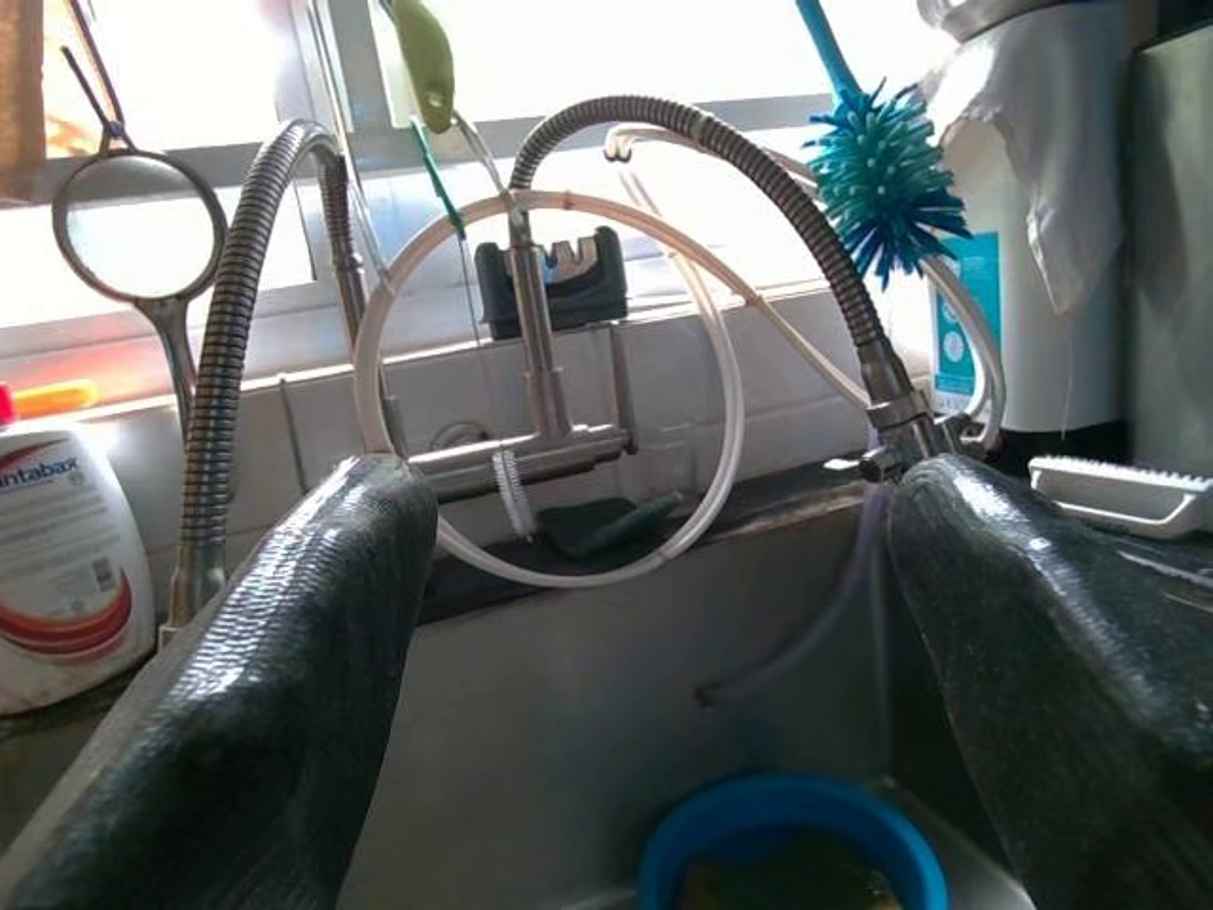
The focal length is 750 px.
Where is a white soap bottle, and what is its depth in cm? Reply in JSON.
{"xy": [57, 571], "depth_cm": 35.1}
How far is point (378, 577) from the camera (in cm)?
7.9
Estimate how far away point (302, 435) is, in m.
0.408
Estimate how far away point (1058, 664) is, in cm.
6.4
